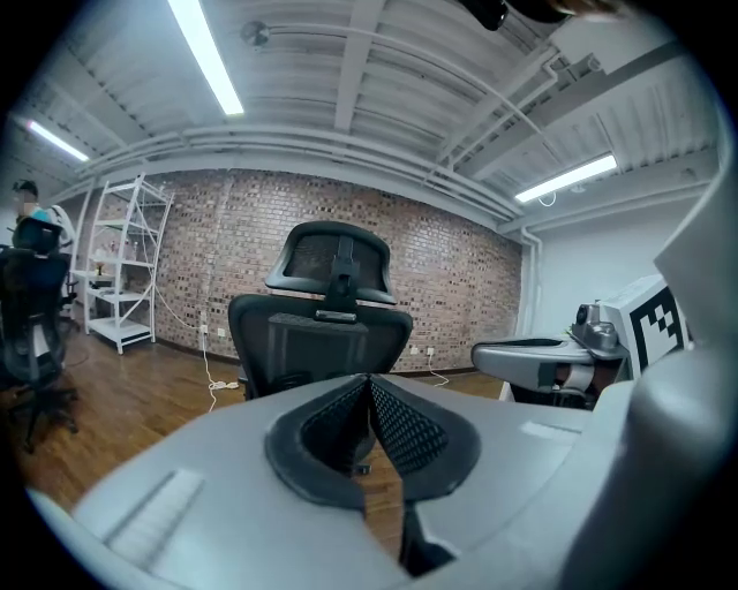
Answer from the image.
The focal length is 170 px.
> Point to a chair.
(x=330, y=310)
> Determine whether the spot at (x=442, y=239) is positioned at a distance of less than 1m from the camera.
no
